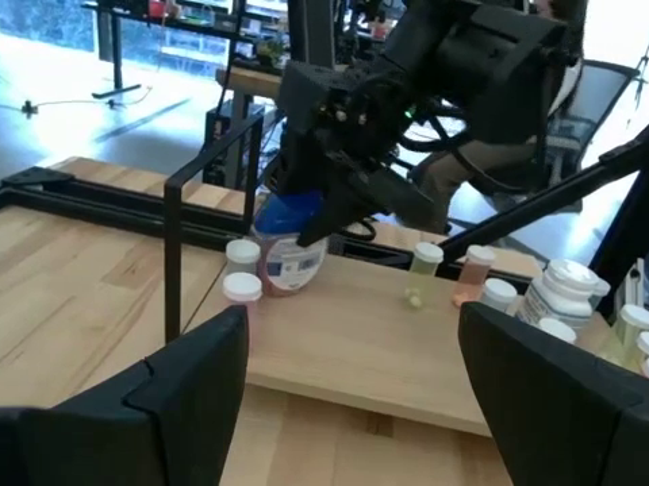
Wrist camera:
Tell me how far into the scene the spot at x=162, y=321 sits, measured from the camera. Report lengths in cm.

The depth is 40.8 centimeters.

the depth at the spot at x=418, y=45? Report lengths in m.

Somewhere near 0.302 meters.

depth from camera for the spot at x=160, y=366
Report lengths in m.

Around 0.070 meters.

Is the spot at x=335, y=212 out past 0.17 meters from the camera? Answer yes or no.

Yes.

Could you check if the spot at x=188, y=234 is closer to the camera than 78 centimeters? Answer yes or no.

Yes.

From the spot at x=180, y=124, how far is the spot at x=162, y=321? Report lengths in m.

Looks like 3.522 meters.

